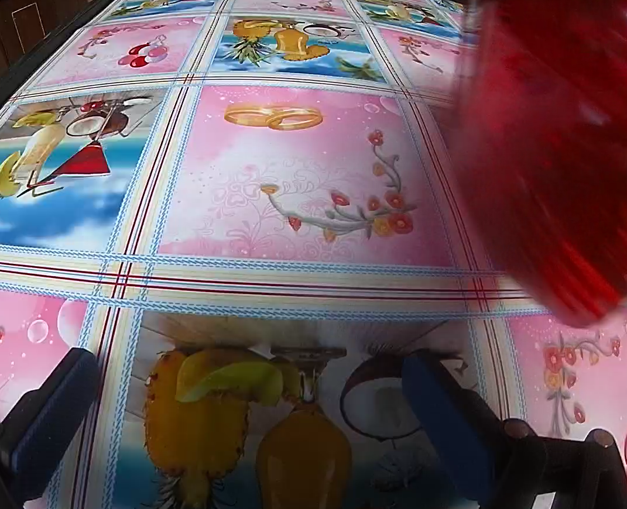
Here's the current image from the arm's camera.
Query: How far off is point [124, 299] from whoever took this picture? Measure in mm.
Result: The distance between the lens and point [124, 299] is 118 mm.
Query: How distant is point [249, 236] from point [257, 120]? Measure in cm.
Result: A straight line from point [257, 120] to point [249, 236] would be 7.9 cm long.
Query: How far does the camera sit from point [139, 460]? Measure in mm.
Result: Seen from the camera, point [139, 460] lies at a depth of 88 mm.
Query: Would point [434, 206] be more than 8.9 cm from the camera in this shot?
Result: yes
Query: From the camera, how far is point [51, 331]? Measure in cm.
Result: From where the picture was taken, point [51, 331] is about 10.4 cm away.
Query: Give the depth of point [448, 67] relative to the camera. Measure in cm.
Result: Point [448, 67] has a depth from the camera of 27.3 cm.
